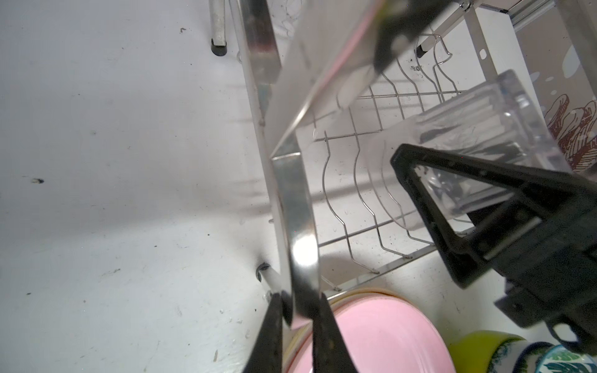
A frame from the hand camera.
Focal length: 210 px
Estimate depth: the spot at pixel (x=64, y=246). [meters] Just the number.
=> 0.160
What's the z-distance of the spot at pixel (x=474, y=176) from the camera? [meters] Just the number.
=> 0.123
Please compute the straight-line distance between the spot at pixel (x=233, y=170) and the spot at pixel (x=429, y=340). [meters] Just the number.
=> 0.254
